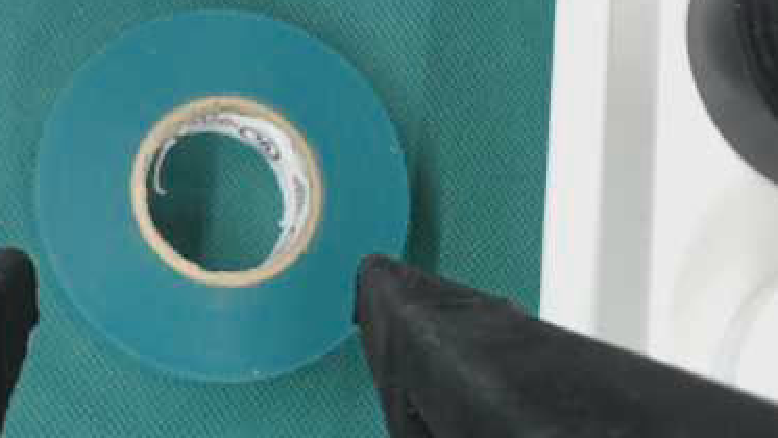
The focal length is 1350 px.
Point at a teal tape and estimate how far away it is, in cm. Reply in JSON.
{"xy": [190, 326], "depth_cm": 25.0}
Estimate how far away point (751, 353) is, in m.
0.264
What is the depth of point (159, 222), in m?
0.270
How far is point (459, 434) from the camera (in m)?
0.117
